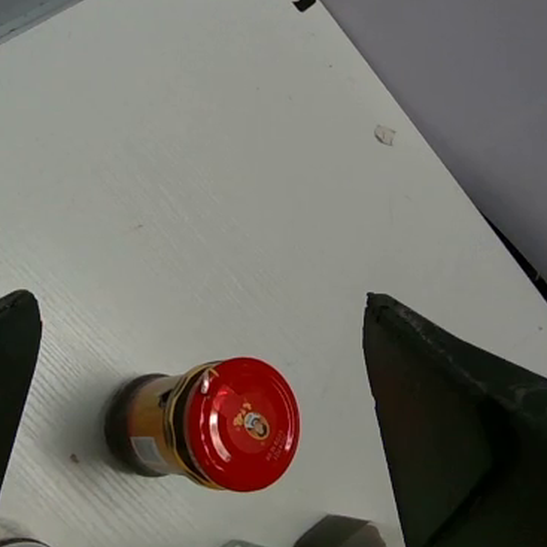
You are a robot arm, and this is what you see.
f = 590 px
Q1. How far past the fingertips, in the pointing direction, is the red-lidded brown jar?
A. 0.5 in
B. 0.1 in
C. 1.1 in
D. 0.2 in
A1. C

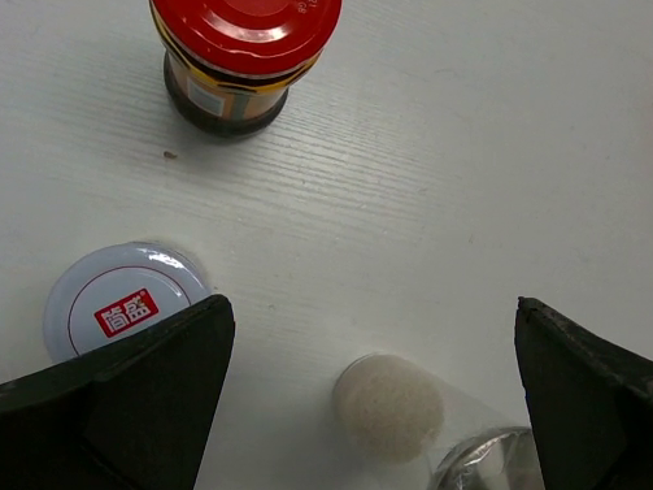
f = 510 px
Q2. How far past the fingertips, in the pointing direction, is the red lid?
A. 0.4 in
B. 0.9 in
C. 1.8 in
D. 3.5 in
A2. D

